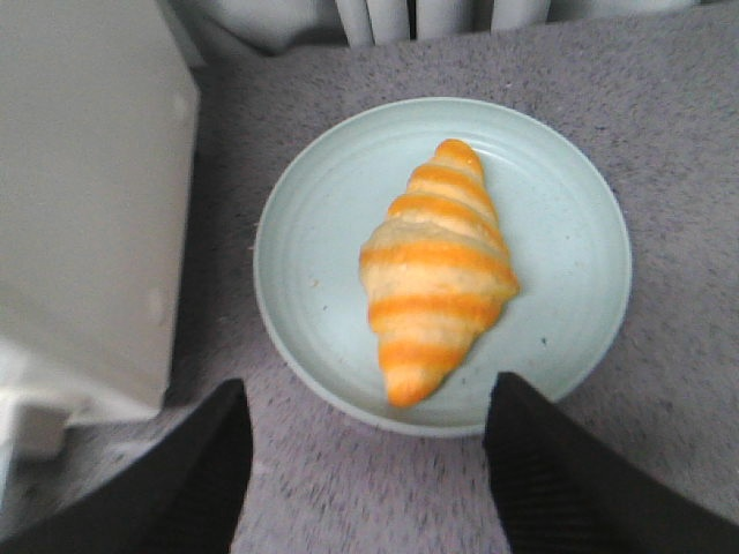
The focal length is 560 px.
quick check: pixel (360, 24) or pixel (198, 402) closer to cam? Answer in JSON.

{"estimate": "pixel (198, 402)"}

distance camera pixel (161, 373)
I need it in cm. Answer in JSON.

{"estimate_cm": 27.1}

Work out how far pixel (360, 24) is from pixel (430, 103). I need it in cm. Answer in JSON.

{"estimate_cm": 10.3}

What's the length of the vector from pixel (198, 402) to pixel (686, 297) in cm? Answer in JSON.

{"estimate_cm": 26.8}

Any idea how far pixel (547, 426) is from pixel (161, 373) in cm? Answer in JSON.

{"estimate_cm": 22.4}

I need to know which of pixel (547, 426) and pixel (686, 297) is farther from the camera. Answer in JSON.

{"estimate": "pixel (686, 297)"}

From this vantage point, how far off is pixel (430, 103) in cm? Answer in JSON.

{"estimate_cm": 35.3}

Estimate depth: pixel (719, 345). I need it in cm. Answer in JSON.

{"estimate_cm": 29.4}

